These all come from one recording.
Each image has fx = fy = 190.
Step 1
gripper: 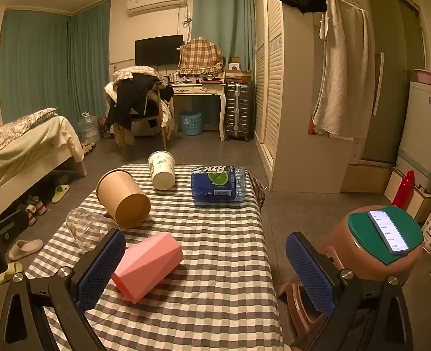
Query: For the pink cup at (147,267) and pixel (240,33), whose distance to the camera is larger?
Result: pixel (240,33)
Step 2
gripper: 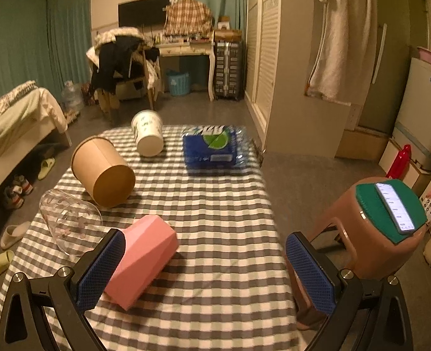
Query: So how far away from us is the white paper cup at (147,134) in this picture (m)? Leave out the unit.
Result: 0.34
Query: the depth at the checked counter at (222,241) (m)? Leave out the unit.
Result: 0.23
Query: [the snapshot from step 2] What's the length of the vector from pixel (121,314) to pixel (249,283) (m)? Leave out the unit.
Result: 0.15
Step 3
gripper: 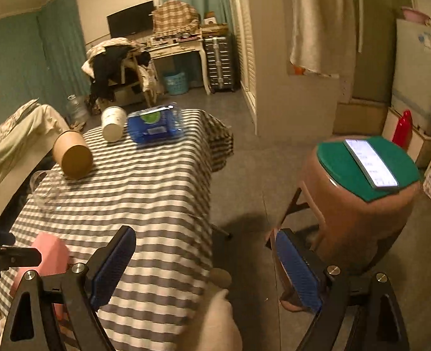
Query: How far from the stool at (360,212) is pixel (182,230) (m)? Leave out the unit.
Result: 0.30
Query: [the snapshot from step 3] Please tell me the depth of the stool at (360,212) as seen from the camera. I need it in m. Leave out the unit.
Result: 0.27
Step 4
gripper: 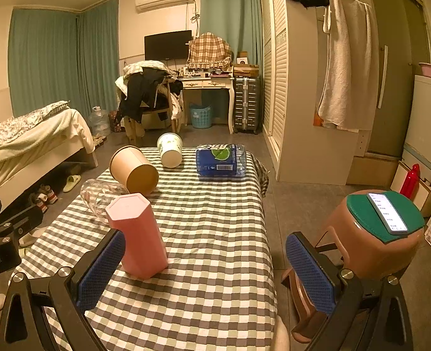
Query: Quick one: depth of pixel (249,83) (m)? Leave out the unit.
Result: 2.12
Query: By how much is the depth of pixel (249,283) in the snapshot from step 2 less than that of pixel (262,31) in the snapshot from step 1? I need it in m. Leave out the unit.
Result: 1.48
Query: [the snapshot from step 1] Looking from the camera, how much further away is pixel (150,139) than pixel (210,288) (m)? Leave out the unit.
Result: 2.20
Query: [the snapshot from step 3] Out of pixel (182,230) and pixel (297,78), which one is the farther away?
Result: pixel (297,78)
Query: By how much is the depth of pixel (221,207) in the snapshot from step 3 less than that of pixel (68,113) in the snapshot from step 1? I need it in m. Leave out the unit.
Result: 1.79
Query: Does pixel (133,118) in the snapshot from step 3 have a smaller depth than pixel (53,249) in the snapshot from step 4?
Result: nope
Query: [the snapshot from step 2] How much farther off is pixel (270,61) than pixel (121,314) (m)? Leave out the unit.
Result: 1.08
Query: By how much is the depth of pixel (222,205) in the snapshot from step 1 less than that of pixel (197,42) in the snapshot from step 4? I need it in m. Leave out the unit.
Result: 1.82
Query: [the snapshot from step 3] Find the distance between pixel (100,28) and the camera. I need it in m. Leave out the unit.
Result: 1.91
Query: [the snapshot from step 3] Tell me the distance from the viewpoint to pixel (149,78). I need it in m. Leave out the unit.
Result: 1.74
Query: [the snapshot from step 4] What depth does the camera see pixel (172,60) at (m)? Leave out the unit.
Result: 2.43
